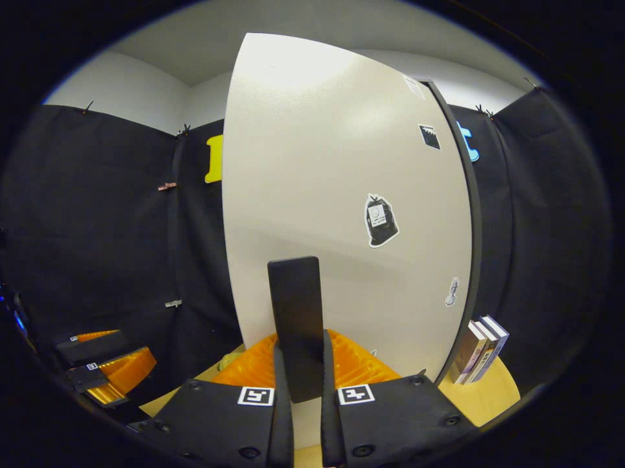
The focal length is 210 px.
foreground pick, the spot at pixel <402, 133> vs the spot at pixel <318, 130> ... The spot at pixel <318, 130>.
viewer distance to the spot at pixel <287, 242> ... 130 millimeters.
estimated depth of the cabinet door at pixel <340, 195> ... 143 millimeters.
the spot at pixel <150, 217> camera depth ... 705 millimeters.
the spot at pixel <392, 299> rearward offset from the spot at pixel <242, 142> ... 37 millimeters.
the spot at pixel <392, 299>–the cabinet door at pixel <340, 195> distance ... 105 millimeters.
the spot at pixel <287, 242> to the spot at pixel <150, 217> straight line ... 900 millimeters.
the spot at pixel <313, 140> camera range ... 135 millimeters.
